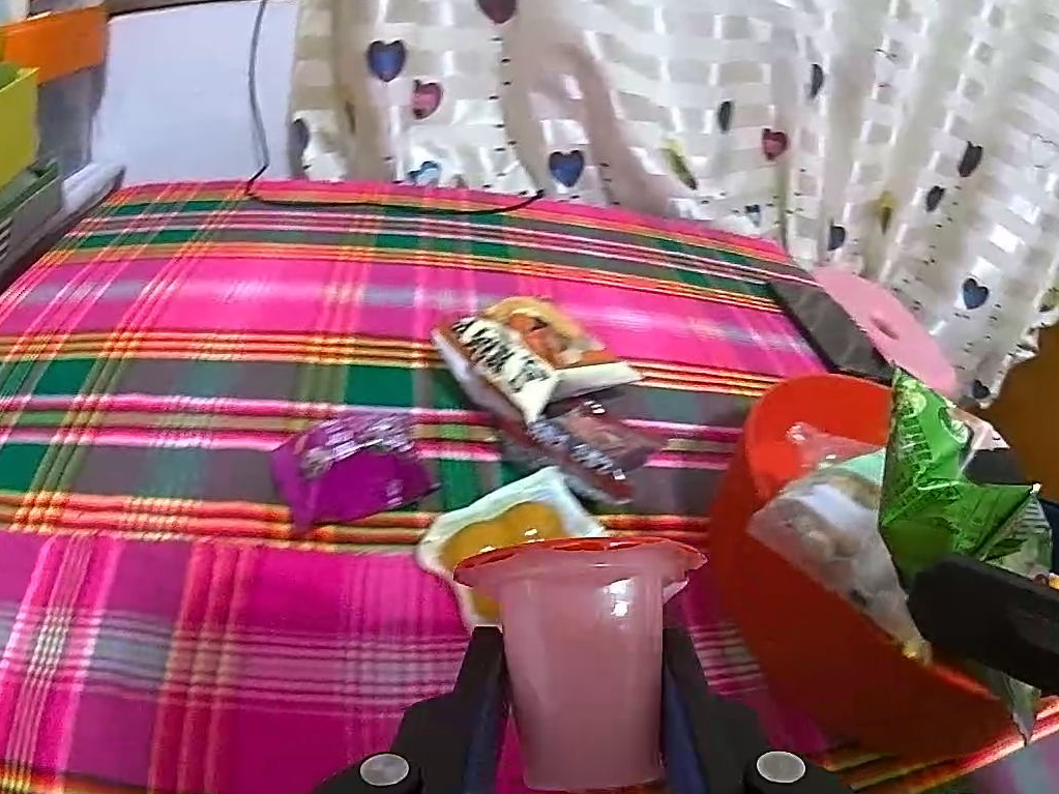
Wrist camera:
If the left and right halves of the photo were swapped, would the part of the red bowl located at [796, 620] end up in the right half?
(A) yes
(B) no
B
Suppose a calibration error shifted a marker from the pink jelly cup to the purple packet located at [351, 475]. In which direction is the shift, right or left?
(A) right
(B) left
B
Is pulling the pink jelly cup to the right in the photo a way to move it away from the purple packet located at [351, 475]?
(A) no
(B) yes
B
